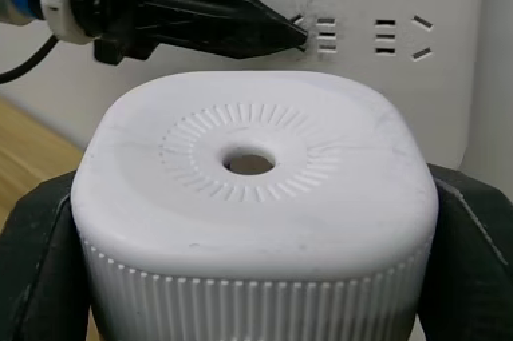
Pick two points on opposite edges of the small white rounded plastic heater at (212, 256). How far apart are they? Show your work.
Actual size ≈ 4.7 cm
Edge pixels: (86, 256), (427, 256)
Size in the image = 427 − 86 = 341 px
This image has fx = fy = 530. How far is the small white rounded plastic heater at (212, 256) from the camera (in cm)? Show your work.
Distance = focal length × actual size ÷ size in the image = 530 × 4.7 ÷ 341 = 7.3 cm
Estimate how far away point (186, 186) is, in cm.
7.7
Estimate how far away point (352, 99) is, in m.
0.100
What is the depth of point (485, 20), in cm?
21.8
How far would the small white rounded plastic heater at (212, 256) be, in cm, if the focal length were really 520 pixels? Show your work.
Distance = focal length × actual size ÷ size in the image = 520 × 4.7 ÷ 341 = 7.2 cm
